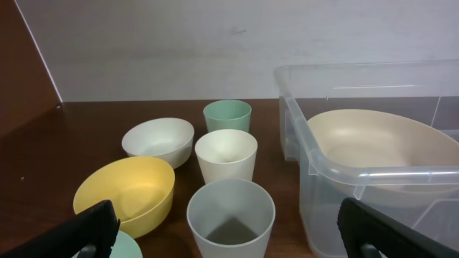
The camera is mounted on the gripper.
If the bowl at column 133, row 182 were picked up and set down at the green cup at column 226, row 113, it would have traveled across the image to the right.
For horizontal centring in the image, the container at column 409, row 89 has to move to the left.
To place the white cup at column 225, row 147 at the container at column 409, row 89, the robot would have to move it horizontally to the right in the image.
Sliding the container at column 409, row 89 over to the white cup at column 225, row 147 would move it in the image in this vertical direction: down.
